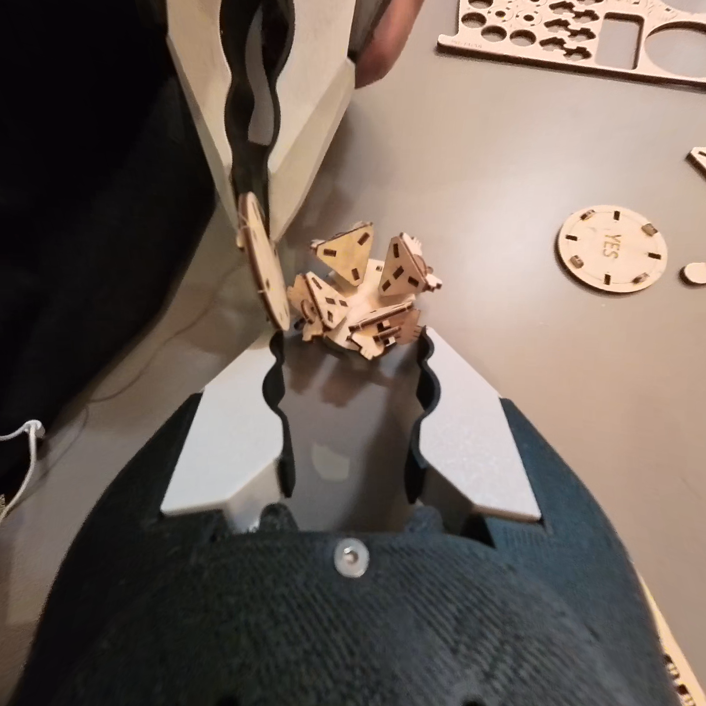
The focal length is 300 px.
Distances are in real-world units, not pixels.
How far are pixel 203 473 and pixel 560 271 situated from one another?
0.186m

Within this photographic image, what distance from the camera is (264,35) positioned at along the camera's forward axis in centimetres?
13.2

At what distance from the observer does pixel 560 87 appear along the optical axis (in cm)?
19.3

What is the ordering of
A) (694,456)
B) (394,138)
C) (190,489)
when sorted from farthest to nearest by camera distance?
(394,138) > (694,456) > (190,489)

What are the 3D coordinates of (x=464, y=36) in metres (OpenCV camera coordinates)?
(0.078, -0.220, 0.206)

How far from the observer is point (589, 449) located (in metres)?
0.135

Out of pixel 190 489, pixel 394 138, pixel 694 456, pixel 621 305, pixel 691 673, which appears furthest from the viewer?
pixel 394 138

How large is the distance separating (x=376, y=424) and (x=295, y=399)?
42 millimetres

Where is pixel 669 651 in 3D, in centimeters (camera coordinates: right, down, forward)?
(11.9, 11.2, 11.2)

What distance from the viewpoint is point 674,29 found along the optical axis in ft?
0.651

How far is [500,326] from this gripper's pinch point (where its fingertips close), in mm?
76

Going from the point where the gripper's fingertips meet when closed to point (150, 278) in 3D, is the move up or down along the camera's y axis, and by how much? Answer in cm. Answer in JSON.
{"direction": "up", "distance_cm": 2.6}

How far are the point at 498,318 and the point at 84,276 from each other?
20.9 centimetres

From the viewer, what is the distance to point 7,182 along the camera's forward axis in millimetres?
117

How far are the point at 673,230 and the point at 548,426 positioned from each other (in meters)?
0.132

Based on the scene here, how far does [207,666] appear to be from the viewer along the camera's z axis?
39 millimetres

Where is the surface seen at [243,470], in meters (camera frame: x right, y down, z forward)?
(-0.025, 0.027, 0.068)

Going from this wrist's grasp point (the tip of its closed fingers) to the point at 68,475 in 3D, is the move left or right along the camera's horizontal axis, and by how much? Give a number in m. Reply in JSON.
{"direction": "left", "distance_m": 0.142}

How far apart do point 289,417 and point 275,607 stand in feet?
0.347

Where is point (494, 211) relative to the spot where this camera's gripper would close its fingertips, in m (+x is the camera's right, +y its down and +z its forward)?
(0.082, -0.068, 0.019)

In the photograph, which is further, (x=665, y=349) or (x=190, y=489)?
(x=665, y=349)

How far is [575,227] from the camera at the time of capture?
0.162 meters

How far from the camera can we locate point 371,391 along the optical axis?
0.149 m

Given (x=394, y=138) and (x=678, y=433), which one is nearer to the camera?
(x=678, y=433)

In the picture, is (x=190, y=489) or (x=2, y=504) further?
(x=2, y=504)

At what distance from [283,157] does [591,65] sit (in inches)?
8.99

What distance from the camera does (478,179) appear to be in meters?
0.179
